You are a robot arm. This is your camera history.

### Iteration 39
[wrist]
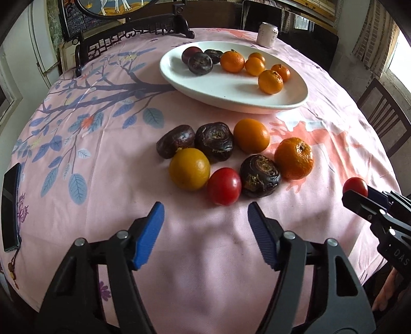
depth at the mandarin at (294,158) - 0.133 m
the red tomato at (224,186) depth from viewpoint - 0.122 m
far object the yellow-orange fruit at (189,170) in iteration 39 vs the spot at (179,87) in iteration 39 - the spot at (179,87) in iteration 39
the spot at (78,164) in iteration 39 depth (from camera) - 0.147 m

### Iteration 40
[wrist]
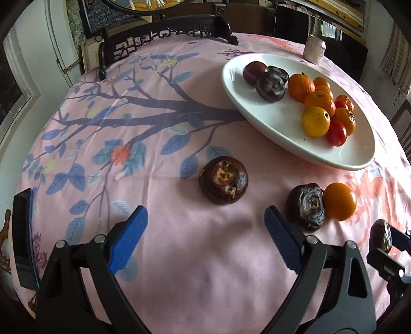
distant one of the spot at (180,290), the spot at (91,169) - the spot at (91,169)

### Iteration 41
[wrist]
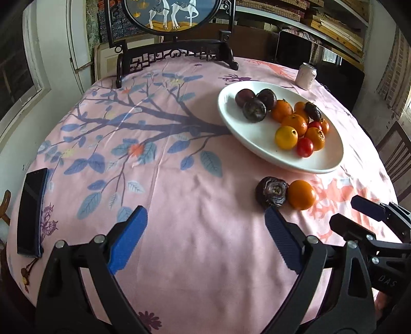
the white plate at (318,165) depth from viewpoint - 0.208 m
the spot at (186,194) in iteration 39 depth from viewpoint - 0.141 m
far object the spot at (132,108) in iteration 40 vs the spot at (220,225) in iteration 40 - the spot at (132,108) in iteration 40
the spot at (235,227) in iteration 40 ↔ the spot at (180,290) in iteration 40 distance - 0.068 m
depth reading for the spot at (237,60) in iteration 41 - 0.533 m
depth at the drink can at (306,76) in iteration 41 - 0.388 m
